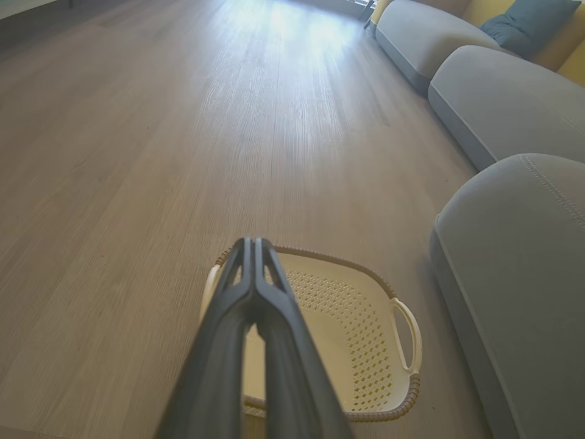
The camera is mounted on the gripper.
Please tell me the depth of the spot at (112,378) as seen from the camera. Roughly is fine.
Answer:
about 16 in
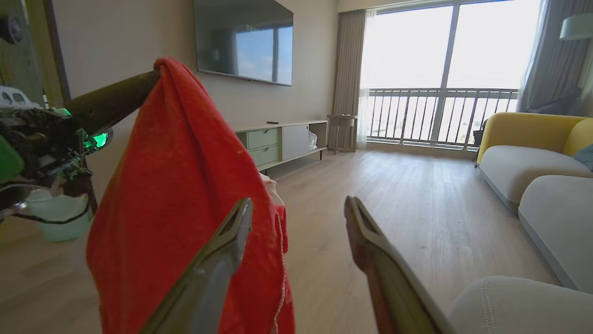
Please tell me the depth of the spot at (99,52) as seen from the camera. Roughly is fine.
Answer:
about 44 in
